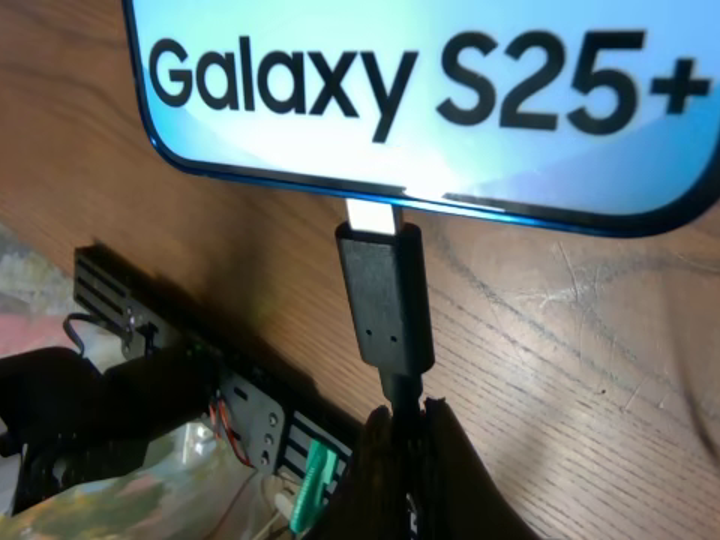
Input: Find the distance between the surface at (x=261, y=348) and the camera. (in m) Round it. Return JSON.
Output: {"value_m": 0.40}
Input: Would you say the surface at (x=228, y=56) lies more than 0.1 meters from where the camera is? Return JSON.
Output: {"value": false}
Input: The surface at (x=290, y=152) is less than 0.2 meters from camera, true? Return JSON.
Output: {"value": true}
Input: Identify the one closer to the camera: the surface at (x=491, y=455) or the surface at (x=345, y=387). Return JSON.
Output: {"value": "surface at (x=491, y=455)"}
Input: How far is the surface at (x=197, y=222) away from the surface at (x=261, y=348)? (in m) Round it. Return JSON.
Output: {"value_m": 0.12}
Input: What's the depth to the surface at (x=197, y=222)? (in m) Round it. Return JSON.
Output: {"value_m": 0.41}
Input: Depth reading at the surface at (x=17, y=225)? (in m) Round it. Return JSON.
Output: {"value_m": 0.62}
